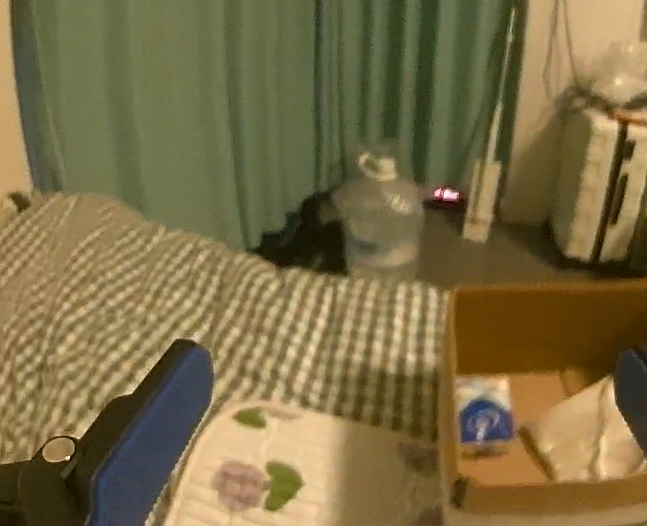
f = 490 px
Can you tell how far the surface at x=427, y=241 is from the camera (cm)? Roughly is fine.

The depth is 207 centimetres.

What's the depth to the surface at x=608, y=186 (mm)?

The surface at x=608, y=186 sits about 1553 millimetres away.

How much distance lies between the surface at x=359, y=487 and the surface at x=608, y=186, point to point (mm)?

About 1613 millimetres, straight-line.

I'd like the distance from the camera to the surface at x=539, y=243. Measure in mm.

Its depth is about 1997 millimetres.

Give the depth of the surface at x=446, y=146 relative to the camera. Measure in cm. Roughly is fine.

It's 218 centimetres away.

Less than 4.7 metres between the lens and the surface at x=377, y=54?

yes

